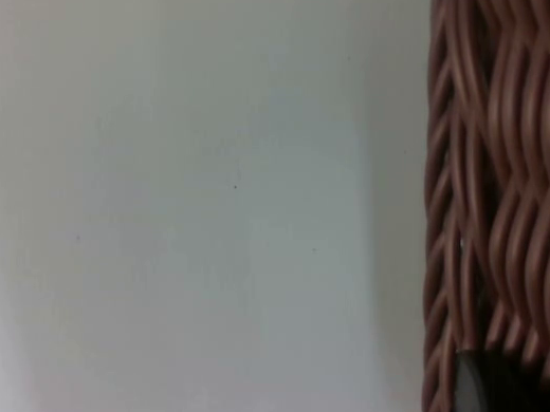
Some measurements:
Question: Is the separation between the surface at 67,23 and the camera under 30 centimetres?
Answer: yep

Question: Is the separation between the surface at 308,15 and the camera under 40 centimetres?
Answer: yep

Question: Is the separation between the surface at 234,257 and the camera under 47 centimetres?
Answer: yep

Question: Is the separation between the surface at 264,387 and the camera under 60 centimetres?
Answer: yep

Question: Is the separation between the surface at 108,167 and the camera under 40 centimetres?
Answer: yep

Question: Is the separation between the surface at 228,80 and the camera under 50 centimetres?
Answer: yep

